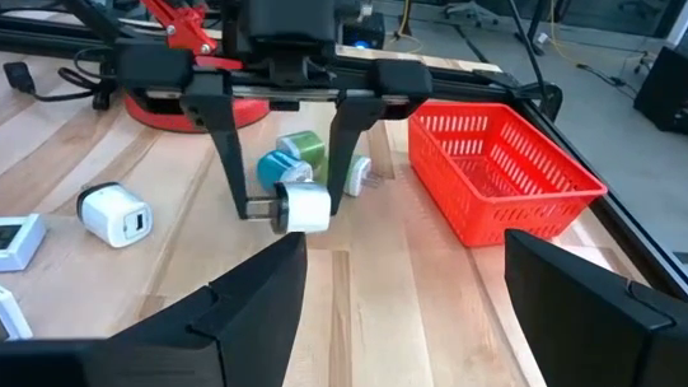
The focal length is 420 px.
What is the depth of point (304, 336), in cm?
23.5
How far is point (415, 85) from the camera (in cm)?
26.2
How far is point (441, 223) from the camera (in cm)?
33.8
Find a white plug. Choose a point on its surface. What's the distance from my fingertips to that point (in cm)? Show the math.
Where the fingertips would meet: pixel (415, 253), depth ~ 10.9 cm
White plug: pixel (113, 213), depth ~ 25.3 cm
Ahead = object depth - fingertip depth = 25.3 - 10.9 = 14.4 cm
Right of the fingertips ~ -17.1 cm
Down from the fingertips ~ 0.0 cm
Distance = sqrt(ahead**2 + right**2 + down**2) = sqrt(14.4**2 + (-17.1)**2 + 0.0**2) = 22.4 cm
